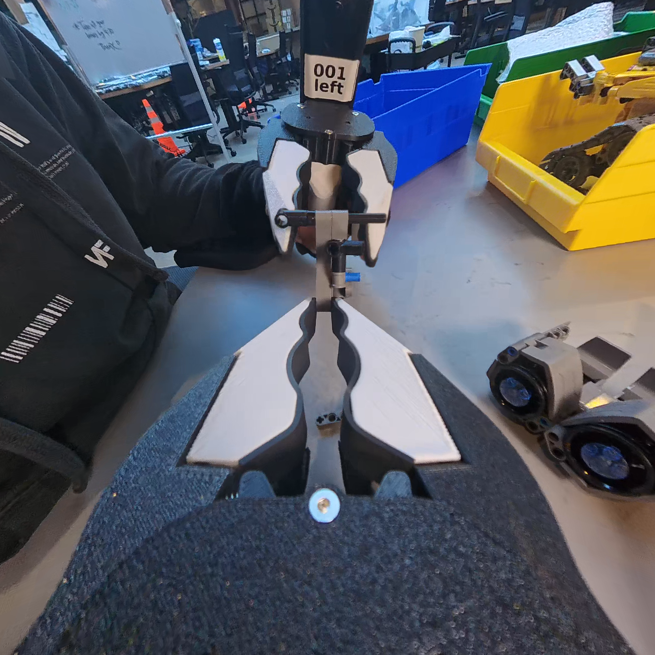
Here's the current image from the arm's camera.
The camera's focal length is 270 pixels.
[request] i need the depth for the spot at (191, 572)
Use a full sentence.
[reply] The spot at (191, 572) has a depth from the camera of 43 mm.
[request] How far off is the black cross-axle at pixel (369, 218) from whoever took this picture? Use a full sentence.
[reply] The distance from the camera to the black cross-axle at pixel (369, 218) is 139 mm.
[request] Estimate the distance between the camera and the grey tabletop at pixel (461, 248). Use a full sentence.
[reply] The picture puts the grey tabletop at pixel (461, 248) at a depth of 292 mm.
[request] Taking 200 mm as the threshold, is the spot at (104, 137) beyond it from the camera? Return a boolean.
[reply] True
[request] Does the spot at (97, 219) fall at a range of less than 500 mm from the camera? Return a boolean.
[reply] True
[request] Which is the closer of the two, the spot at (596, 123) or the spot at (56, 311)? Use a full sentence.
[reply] The spot at (596, 123) and the spot at (56, 311) differ in depth, and the closer of them is the spot at (56, 311).
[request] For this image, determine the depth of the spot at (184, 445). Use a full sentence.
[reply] The camera is separated from the spot at (184, 445) by 66 mm.
